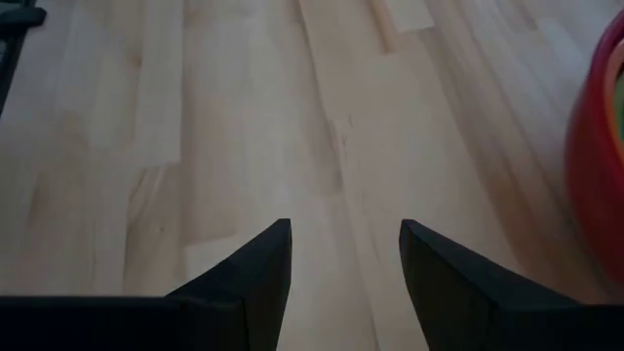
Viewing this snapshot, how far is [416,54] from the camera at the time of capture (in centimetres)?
31.3

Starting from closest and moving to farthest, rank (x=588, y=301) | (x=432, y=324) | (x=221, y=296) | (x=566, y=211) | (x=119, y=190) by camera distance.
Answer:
1. (x=221, y=296)
2. (x=432, y=324)
3. (x=588, y=301)
4. (x=566, y=211)
5. (x=119, y=190)

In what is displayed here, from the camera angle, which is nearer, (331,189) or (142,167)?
(331,189)

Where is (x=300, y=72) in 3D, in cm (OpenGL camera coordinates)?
(-1.3, 10.5, -31.7)

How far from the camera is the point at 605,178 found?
149 millimetres

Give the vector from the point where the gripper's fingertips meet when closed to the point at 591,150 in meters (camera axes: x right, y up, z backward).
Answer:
(0.130, 0.032, -0.049)

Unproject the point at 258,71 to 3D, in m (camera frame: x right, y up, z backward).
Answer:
(-0.056, 0.108, -0.323)

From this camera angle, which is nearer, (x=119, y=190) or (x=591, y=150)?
(x=591, y=150)

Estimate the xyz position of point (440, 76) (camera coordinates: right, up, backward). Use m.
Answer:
(0.120, 0.095, -0.299)

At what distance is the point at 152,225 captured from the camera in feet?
0.86

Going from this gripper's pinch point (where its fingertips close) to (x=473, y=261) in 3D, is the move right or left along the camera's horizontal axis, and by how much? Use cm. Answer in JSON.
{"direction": "right", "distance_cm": 2.6}

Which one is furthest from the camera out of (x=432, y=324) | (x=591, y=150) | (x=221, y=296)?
(x=591, y=150)

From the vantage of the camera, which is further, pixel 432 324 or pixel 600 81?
pixel 600 81

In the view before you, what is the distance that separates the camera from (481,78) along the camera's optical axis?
0.29m

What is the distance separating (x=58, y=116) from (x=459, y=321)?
1.315 ft

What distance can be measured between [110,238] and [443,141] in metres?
0.29

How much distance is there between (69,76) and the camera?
1.136 ft

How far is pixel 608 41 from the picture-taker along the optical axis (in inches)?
6.65

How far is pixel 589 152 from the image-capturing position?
160 mm

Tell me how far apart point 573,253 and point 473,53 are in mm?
197

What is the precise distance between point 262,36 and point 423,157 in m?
0.22

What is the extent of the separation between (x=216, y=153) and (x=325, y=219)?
117 mm

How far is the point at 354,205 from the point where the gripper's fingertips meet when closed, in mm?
147

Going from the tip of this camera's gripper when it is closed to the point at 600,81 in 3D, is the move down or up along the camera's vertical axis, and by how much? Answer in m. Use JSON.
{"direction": "up", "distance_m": 0.067}

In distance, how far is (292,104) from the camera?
0.30 metres

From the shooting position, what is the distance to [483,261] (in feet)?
0.24

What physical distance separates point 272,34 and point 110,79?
181 mm
